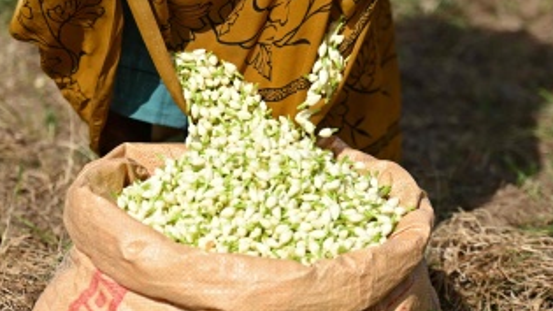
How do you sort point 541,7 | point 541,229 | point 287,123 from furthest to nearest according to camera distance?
point 541,7
point 541,229
point 287,123

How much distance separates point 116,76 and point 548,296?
4.15ft

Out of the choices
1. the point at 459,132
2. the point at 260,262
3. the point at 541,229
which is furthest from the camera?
the point at 459,132

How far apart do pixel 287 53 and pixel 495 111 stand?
5.81 ft

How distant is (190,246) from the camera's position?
2.36 m

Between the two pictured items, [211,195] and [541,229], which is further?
[541,229]

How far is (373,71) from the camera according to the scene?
10.4 feet

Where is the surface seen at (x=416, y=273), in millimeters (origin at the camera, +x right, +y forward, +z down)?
(313, 2599, 262)

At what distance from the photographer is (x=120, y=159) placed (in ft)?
8.93

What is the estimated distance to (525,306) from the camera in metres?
2.95

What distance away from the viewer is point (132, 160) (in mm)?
2762

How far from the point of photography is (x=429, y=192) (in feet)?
12.2

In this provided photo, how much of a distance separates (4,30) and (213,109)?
203cm

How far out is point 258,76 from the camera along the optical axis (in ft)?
9.48

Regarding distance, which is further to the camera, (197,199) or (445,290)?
(445,290)

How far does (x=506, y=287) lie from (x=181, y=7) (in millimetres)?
1108

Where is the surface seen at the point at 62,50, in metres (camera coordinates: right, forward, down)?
(-0.53, 2.85, -0.26)

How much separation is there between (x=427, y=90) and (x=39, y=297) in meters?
2.22

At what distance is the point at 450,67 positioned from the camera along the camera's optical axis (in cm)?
469

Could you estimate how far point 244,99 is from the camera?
2.84 metres

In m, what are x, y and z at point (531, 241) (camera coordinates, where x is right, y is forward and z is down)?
(0.69, 3.17, 0.23)

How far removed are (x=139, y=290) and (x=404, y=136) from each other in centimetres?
200

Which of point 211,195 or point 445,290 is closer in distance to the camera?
point 211,195
